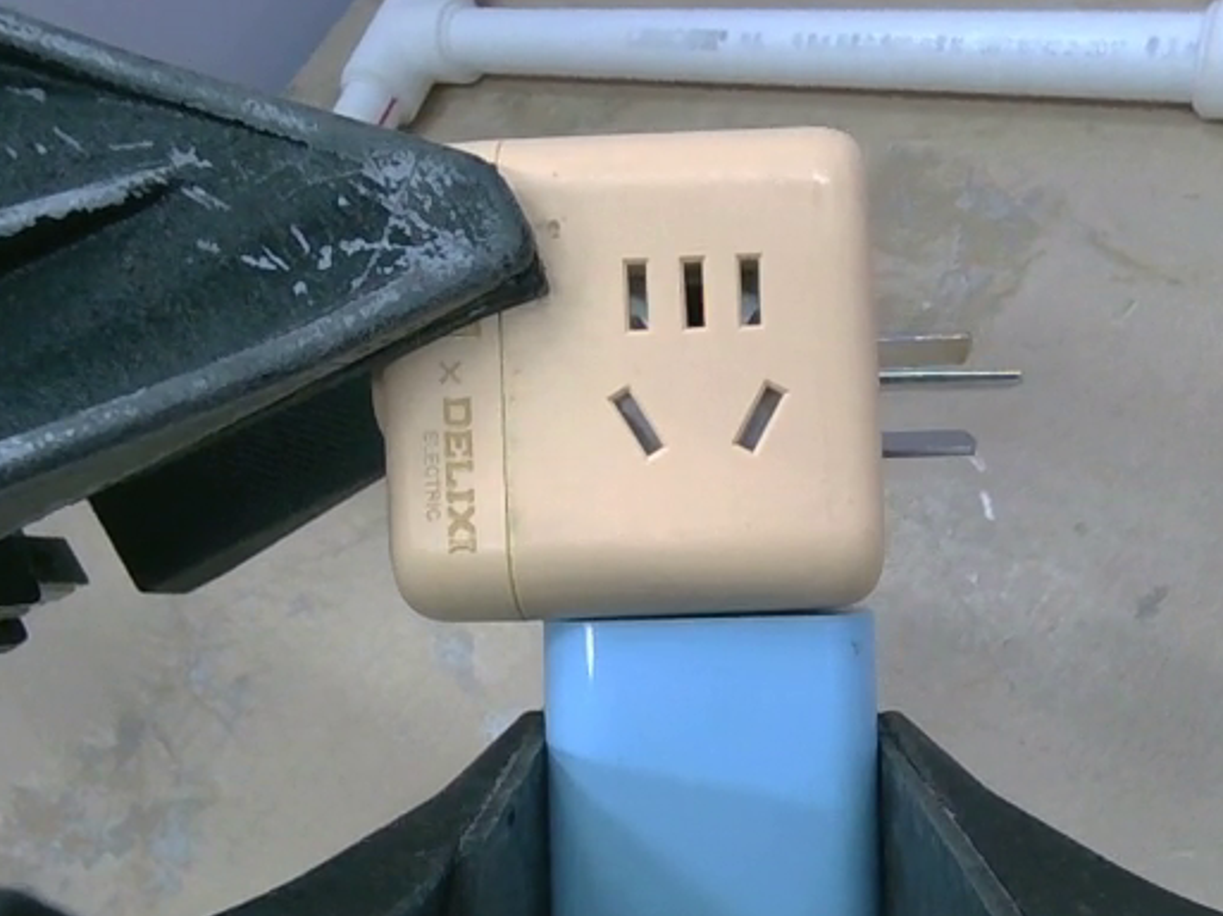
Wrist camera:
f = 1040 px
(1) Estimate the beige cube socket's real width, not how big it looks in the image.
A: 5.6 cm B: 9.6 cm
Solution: A: 5.6 cm
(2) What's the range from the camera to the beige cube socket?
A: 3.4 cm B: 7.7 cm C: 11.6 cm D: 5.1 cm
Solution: C: 11.6 cm
